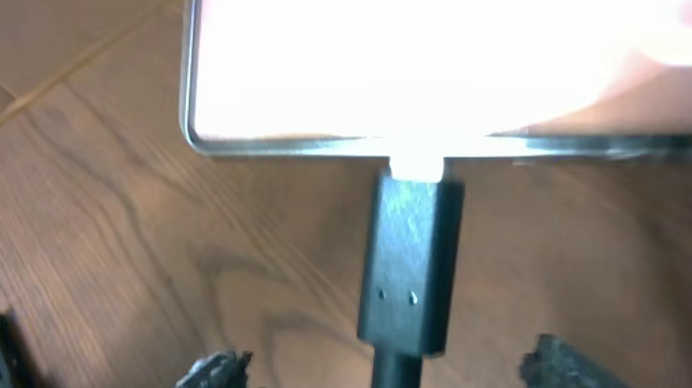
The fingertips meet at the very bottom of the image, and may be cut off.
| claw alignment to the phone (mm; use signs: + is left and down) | [4, -65] |
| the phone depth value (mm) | 58 |
